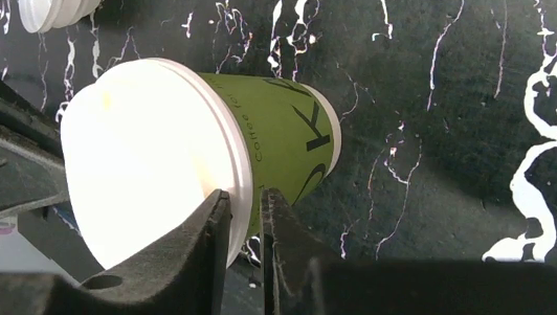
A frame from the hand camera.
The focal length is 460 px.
Measured from the camera, the surface at x=15, y=73 is 42.2 cm away.
In this photo, of the surface at x=131, y=266 and the surface at x=147, y=211, the more distant one is the surface at x=147, y=211.
Of the surface at x=132, y=170 and the surface at x=168, y=276, the one sitting further away is the surface at x=132, y=170.
The surface at x=527, y=68 appears at a camera distance of 19.2 cm.
Along the camera's viewing axis, the surface at x=188, y=154 is 15.0 cm out.
The distance separating the surface at x=15, y=73 and the surface at x=132, y=170 is roughly 34.0 cm.
